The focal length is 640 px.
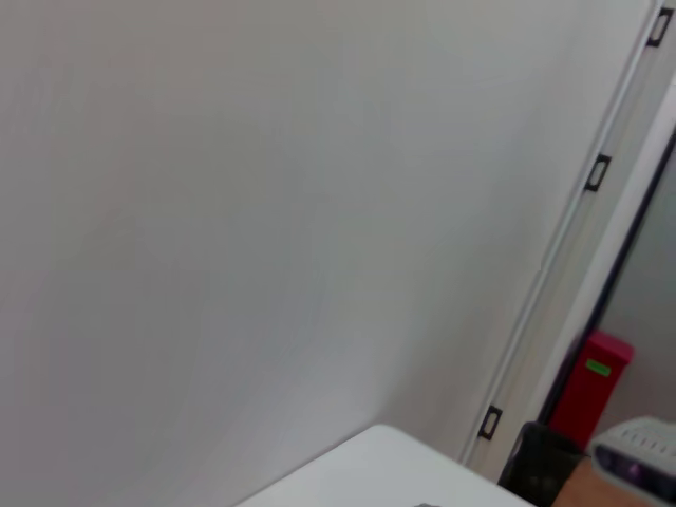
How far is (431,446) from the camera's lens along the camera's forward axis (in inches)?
46.84

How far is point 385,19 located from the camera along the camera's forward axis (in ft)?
1.542

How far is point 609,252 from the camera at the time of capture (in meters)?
2.443

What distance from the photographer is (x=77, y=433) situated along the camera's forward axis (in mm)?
344

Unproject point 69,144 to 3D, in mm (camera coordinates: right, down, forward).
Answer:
(-113, -49, 282)

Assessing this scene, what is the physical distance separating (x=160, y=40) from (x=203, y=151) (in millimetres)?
65

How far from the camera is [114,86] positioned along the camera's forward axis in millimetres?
290

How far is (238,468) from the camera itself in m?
0.538

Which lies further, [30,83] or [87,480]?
[87,480]

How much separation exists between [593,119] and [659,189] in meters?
1.847

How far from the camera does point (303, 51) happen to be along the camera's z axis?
0.389 m

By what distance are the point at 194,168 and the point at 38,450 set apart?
163 mm

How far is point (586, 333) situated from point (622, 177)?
101.3 centimetres

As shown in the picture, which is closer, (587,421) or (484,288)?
(484,288)

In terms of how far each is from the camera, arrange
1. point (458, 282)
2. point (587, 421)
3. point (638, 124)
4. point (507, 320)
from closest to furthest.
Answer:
point (458, 282) < point (507, 320) < point (638, 124) < point (587, 421)

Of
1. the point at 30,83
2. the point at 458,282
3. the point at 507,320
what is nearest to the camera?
the point at 30,83

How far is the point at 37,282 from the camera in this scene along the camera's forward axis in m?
0.292

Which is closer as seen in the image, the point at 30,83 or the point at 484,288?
the point at 30,83

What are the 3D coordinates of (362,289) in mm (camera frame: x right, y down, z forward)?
(31, 33, 630)

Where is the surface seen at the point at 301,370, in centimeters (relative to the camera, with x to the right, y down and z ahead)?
(-2.6, 10.2, 57.4)

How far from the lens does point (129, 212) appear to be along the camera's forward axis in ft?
1.055

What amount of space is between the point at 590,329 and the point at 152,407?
2837mm

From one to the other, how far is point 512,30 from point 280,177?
39.9 centimetres
